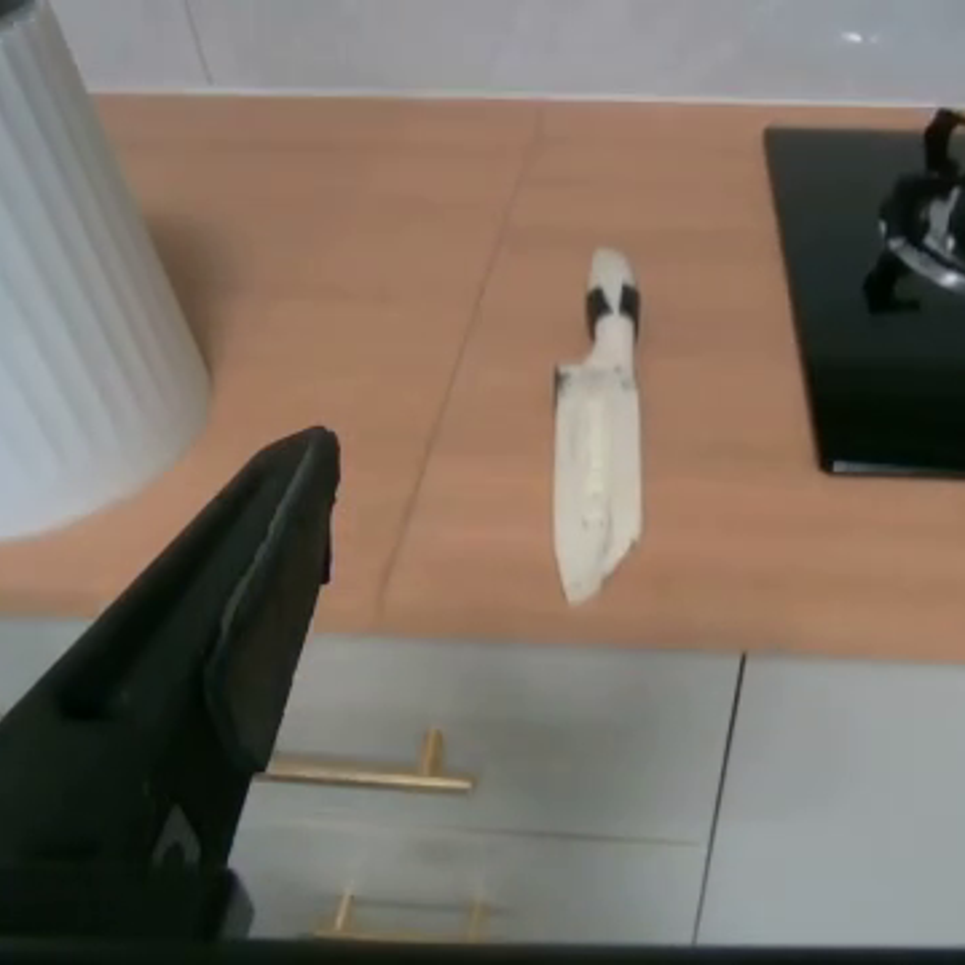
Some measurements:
<question>Determine the physical width of the knife. Measure in mm. A rough figure will do. Number only.</question>
<answer>39</answer>
<question>What is the distance between the camera and the knife? Measure in mm. A rough figure will do. Number only.</question>
<answer>391</answer>
